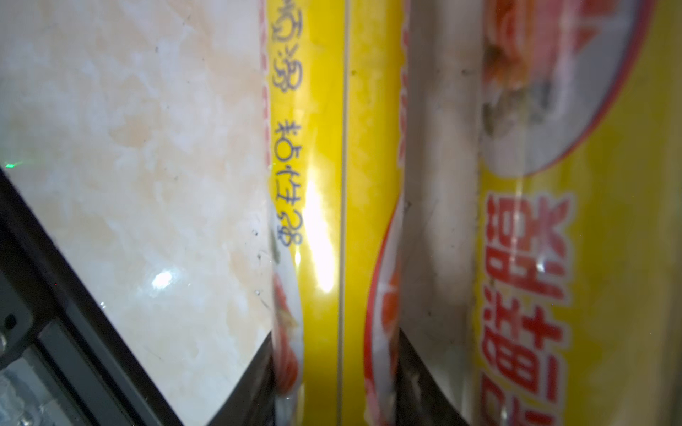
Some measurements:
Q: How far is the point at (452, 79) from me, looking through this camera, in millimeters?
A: 80 mm
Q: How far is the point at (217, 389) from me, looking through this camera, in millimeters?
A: 119 mm
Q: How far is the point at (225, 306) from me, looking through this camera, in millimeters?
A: 111 mm
